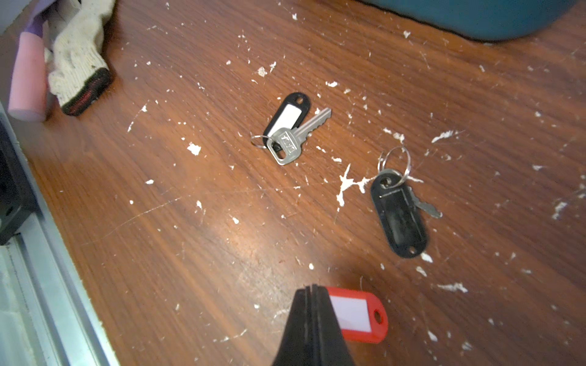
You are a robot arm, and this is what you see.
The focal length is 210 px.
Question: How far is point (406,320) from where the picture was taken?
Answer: 4.5 in

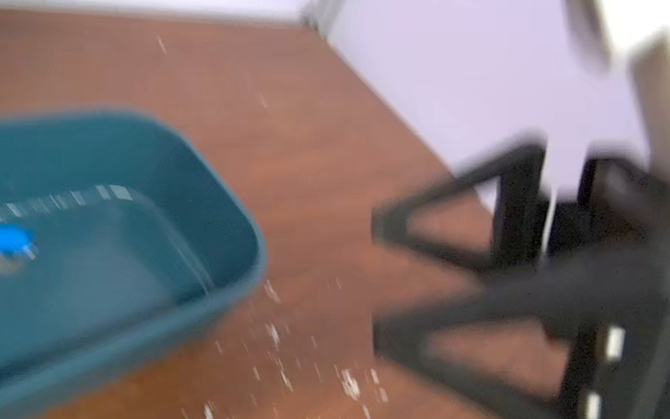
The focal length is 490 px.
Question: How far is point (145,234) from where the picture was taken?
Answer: 13.9 in

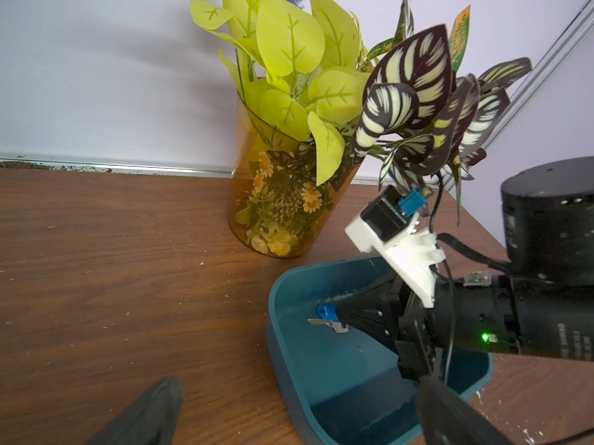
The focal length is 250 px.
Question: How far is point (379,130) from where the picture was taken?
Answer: 6.5 in

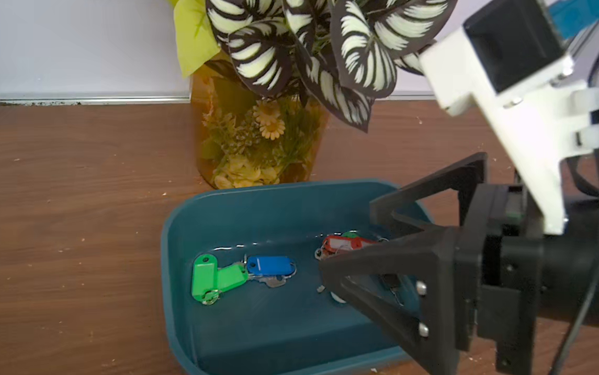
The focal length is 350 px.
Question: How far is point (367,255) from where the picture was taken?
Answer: 6.6 in

